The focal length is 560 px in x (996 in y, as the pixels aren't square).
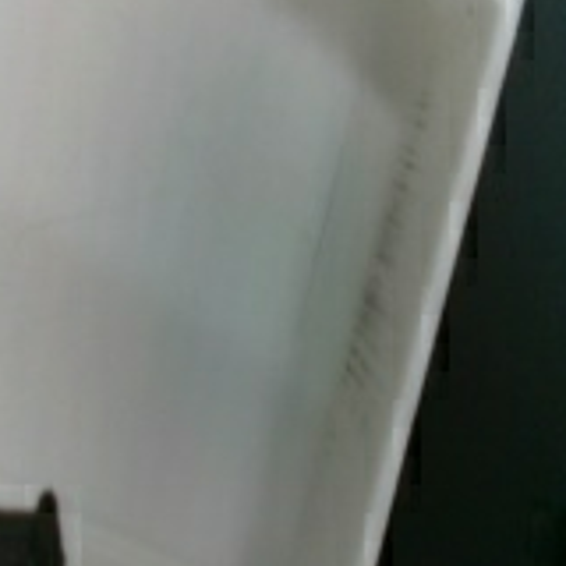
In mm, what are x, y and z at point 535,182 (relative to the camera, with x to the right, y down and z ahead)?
(81, -18, 184)

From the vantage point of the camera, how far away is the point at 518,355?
0.631ft

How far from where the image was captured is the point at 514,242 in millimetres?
185

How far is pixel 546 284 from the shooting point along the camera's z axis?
0.629 ft

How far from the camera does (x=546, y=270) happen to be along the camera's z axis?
191mm

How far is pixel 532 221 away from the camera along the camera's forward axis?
186mm

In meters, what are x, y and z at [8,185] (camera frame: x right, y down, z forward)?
(-0.071, -0.014, 0.142)

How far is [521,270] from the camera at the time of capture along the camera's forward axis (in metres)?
0.188

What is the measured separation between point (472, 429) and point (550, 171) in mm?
54

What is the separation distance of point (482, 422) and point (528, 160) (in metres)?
0.051

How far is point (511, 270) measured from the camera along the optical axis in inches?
7.33

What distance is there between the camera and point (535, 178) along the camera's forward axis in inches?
7.24

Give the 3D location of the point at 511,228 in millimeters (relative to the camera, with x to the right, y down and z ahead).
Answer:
(73, -10, 184)

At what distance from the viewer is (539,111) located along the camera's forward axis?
0.592 feet

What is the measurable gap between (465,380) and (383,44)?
7.0cm
